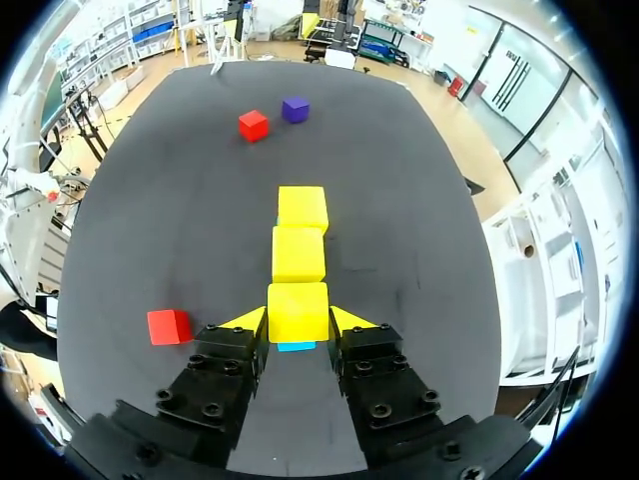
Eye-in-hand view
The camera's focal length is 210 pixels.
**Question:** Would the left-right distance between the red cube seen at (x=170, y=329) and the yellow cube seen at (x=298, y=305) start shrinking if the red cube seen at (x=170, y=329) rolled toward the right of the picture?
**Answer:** Yes

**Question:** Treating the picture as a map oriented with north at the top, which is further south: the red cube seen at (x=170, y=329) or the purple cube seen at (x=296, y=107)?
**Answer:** The red cube

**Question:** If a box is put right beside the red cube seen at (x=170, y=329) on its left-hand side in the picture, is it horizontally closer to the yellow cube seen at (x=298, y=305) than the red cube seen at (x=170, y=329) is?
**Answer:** No

